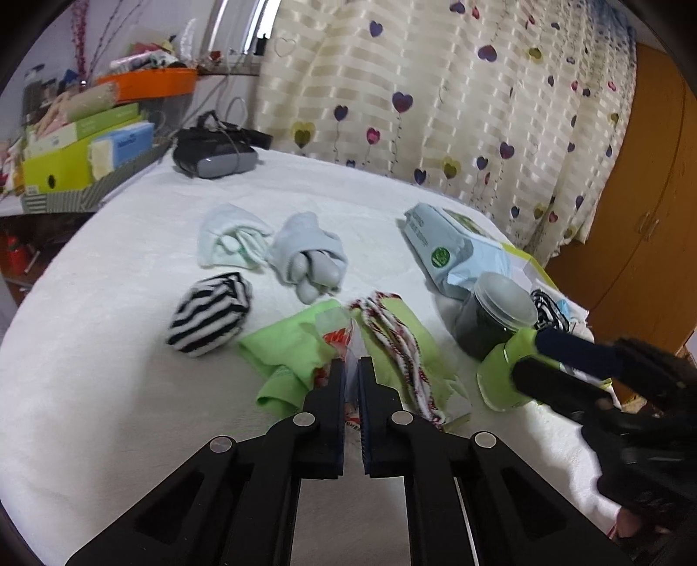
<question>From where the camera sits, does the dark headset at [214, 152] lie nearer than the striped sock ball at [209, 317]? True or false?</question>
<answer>False</answer>
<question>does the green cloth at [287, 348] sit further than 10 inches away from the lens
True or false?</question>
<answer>False</answer>
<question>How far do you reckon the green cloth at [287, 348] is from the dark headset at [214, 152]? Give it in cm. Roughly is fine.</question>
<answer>34 centimeters</answer>
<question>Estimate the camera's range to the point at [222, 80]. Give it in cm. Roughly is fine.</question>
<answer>52 centimeters</answer>
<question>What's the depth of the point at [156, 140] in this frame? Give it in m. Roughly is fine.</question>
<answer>0.40 meters</answer>
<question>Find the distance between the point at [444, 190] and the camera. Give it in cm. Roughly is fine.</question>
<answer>81 centimeters</answer>
